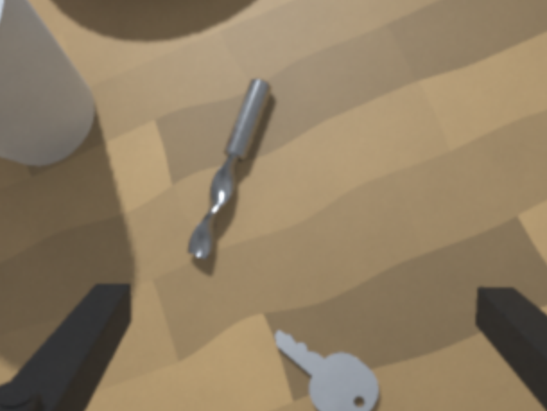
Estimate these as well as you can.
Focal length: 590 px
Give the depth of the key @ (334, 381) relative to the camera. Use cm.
About 23 cm.
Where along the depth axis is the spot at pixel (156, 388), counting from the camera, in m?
About 0.24 m.
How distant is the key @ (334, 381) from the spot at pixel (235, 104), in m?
About 0.12 m.
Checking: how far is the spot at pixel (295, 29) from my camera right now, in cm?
About 26 cm.
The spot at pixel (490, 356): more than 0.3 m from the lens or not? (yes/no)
No.
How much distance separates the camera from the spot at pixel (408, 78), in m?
About 0.25 m.
